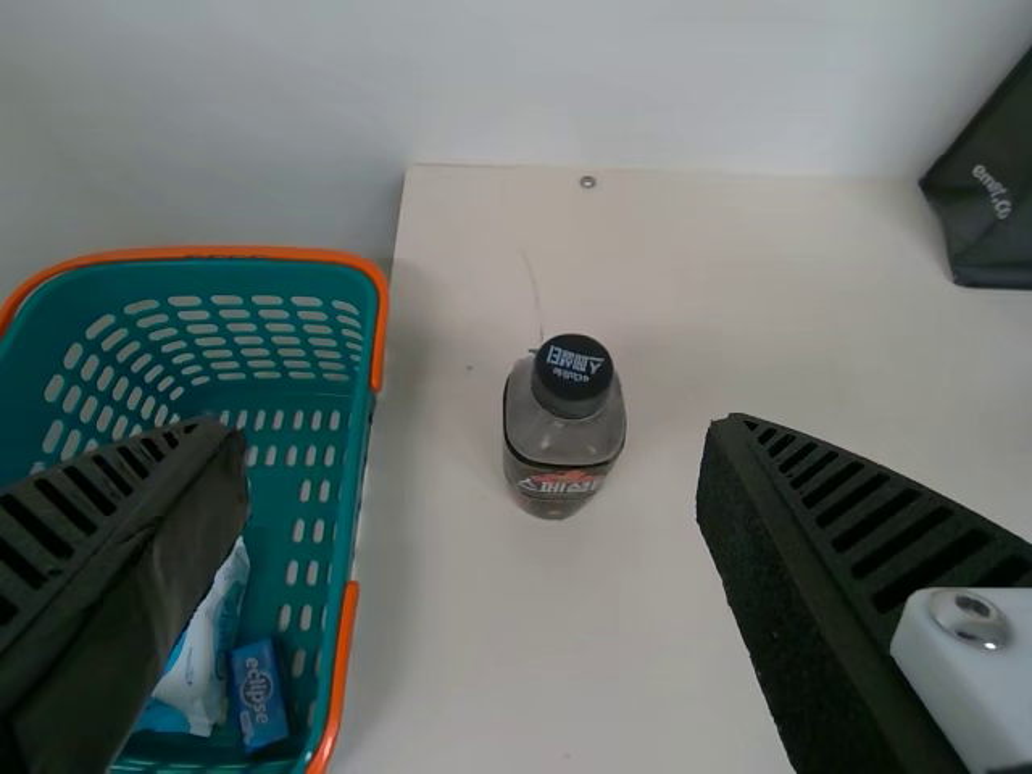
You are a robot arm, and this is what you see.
position of the small blue packet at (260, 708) wrt camera, x right, y down, z forward, units cm?
=> (-19.7, 25.5, 48.0)
